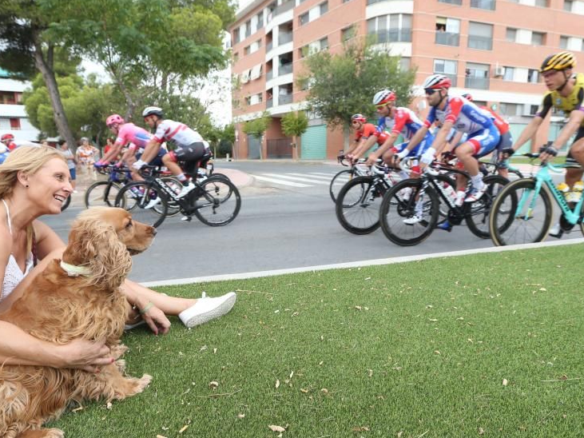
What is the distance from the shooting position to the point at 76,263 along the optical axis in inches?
74.9

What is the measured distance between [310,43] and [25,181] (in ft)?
133

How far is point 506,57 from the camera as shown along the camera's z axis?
35.3 meters

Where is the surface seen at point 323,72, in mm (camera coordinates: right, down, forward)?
(2148, -10210, 29597)

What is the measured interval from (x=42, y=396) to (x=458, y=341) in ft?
7.78

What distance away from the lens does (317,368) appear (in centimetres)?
245

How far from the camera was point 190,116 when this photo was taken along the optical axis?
22.6m

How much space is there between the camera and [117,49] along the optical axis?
13.4m

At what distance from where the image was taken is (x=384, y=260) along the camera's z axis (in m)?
4.72

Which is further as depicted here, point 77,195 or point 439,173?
point 77,195

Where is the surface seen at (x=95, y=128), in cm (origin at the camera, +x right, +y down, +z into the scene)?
(-2011, -927, 4245)

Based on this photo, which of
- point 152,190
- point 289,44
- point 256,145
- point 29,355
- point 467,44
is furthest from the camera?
point 256,145

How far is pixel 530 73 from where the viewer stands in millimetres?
36024

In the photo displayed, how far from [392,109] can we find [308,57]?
2494cm

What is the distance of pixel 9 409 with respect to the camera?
1.70 meters

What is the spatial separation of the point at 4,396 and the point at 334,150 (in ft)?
123

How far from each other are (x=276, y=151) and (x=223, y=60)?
104 ft

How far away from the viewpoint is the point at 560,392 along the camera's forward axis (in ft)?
7.14

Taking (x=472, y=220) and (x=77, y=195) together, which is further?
(x=77, y=195)

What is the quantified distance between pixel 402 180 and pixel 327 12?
35755 mm

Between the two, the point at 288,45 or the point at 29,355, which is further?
the point at 288,45

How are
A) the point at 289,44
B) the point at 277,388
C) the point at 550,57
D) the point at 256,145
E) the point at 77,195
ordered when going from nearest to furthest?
the point at 277,388 < the point at 550,57 < the point at 77,195 < the point at 289,44 < the point at 256,145

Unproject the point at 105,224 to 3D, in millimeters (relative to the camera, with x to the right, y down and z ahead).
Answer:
(-894, 25, 1990)
